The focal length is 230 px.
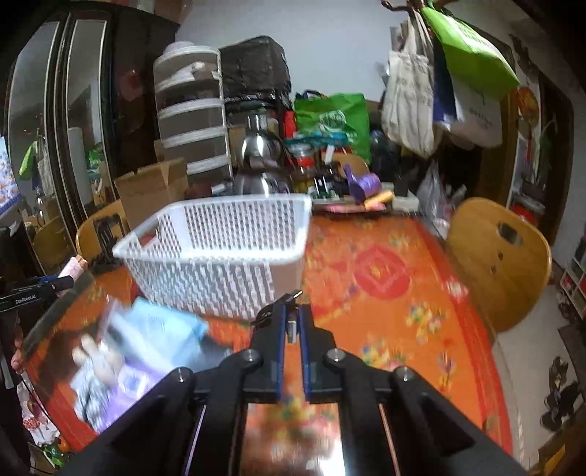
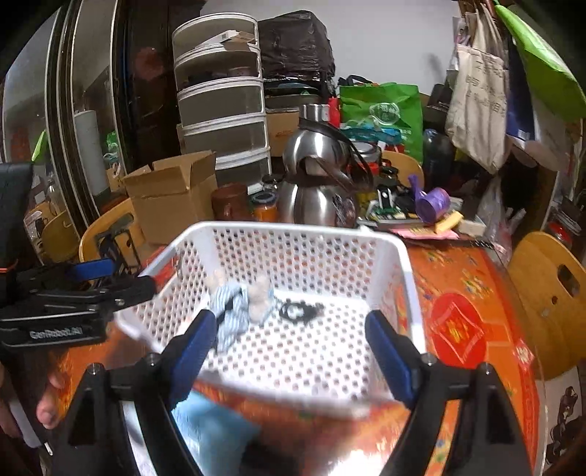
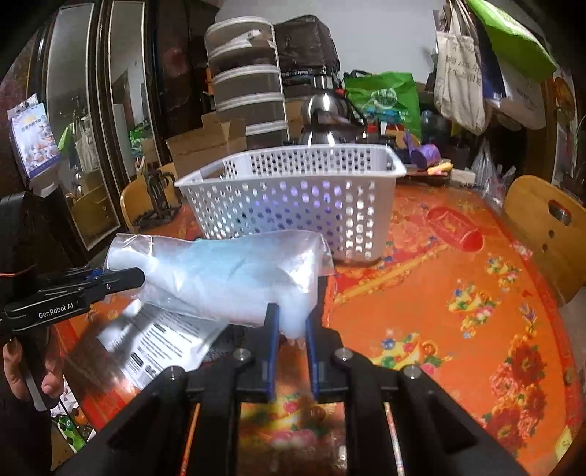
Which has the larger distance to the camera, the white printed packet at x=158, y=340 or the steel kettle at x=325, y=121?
The steel kettle.
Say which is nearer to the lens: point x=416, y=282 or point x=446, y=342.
Point x=446, y=342.
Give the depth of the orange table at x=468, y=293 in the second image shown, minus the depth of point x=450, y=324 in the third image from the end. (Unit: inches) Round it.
2 inches.
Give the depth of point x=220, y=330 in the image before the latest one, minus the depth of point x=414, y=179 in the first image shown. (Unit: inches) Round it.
-21 inches.
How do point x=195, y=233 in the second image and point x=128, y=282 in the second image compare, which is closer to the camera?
Point x=128, y=282 in the second image.
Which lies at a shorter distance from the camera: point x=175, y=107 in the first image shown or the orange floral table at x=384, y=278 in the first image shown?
The orange floral table at x=384, y=278 in the first image shown.
